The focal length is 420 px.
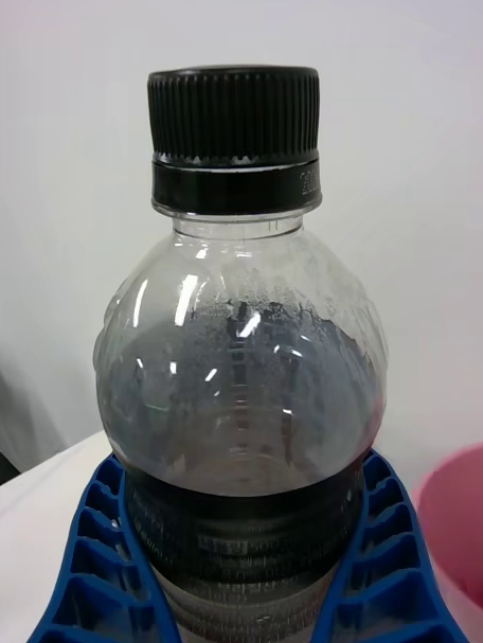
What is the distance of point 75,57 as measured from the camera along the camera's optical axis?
58.5cm

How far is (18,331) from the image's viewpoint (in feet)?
3.99

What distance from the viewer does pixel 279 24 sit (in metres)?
0.37

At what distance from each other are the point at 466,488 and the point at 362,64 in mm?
334

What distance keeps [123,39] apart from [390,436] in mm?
563

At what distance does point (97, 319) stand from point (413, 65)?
2.261ft

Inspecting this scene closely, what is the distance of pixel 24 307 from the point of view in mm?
1103

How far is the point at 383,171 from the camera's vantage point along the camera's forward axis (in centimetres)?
33.4

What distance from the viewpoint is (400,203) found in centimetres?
33.3

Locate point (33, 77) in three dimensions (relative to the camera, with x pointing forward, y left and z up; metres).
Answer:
(0.674, 0.340, 0.399)

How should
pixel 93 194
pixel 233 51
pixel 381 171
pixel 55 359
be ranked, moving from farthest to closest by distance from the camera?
1. pixel 55 359
2. pixel 93 194
3. pixel 233 51
4. pixel 381 171

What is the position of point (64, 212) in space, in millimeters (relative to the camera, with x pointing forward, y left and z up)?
(756, 323, 199)

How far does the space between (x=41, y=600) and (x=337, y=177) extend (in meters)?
0.63

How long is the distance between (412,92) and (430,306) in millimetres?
165

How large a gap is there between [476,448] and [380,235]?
0.18 meters

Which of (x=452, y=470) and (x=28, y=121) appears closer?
(x=452, y=470)

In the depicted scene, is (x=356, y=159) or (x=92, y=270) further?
(x=92, y=270)

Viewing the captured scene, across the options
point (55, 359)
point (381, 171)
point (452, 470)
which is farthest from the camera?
point (55, 359)

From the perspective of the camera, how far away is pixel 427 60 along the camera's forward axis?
295mm

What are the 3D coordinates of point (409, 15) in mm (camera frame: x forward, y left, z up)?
(295, -121, 220)

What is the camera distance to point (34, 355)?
119.0 cm

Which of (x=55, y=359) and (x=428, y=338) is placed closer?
(x=428, y=338)

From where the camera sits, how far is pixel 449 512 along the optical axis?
0.962ft
